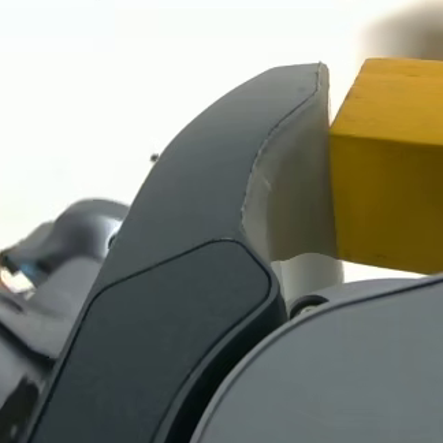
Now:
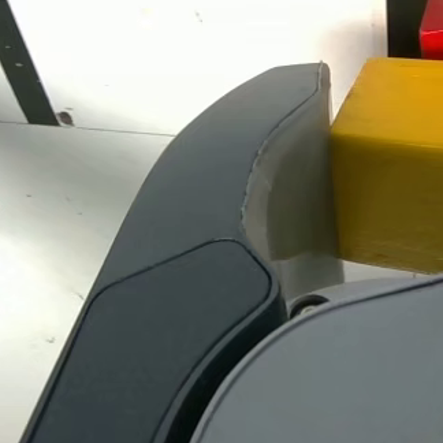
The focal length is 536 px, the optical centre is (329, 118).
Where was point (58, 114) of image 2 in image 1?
hidden
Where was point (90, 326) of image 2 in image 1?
on the gripper
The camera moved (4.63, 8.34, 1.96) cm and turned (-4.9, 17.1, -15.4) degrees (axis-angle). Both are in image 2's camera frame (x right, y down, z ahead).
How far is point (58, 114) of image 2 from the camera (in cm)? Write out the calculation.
In image 1: hidden, so can't triangulate
Estimated depth ≈ 26.8 cm
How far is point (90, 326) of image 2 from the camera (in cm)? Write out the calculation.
In image 1: it moves with the camera, so can't triangulate
Estimated depth ≈ 6.6 cm
